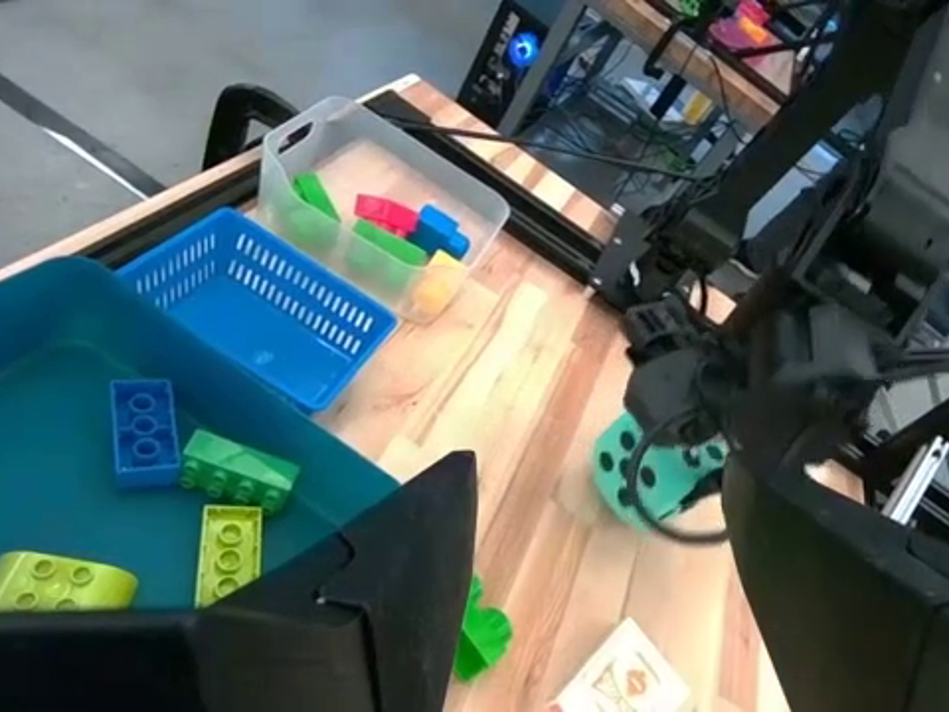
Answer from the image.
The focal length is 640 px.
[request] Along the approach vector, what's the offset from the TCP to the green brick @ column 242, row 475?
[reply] The green brick @ column 242, row 475 is 0.234 m ahead.
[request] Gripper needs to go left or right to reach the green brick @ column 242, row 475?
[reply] The green brick @ column 242, row 475? left.
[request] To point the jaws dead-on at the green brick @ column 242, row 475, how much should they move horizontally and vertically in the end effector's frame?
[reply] Move 0.194 m left and 0.136 m down.
